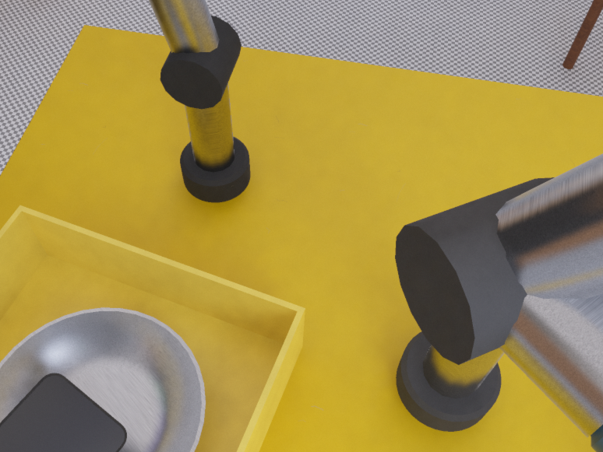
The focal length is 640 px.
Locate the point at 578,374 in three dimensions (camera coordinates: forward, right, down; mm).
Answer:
(230, 100, 54)

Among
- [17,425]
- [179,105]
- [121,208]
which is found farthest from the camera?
[179,105]

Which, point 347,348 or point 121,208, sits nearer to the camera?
point 347,348

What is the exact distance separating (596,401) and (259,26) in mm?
1630

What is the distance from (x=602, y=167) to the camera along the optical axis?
0.216 metres

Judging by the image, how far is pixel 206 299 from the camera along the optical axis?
54.0 centimetres

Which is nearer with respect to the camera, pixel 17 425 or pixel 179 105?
pixel 17 425

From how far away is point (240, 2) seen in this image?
1.776 metres

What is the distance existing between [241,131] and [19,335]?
0.302 metres

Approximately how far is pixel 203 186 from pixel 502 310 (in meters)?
0.415

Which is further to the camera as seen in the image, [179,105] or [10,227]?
[179,105]

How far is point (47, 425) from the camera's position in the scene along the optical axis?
44.5cm

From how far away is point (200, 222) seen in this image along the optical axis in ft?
2.048

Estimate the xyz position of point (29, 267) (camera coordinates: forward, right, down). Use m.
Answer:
(0.575, -0.246, 0.037)

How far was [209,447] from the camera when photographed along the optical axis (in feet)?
1.649

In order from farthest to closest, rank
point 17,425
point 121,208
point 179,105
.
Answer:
point 179,105, point 121,208, point 17,425

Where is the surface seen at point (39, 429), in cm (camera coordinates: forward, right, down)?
(44.2, -18.3, 14.2)

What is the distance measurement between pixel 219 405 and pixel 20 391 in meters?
0.158

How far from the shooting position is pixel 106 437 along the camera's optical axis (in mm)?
458

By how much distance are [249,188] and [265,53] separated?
0.670ft

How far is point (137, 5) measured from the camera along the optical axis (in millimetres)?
1756

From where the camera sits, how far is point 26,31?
1685mm

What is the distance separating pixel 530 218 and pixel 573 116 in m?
0.547
